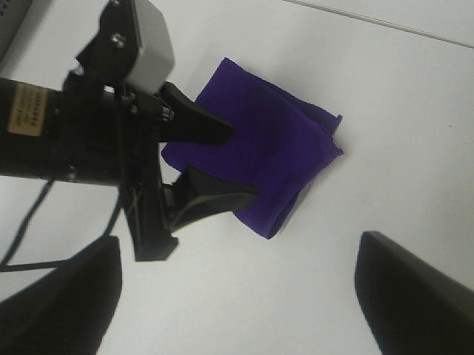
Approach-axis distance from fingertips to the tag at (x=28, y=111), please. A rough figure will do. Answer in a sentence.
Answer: Ignoring sideways offset, the tag at (x=28, y=111) is ahead of the fingertips along the tool axis by 0.11 meters.
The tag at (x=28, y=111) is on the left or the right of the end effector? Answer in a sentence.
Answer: To grasp the tag at (x=28, y=111), the jaws have to slide left.
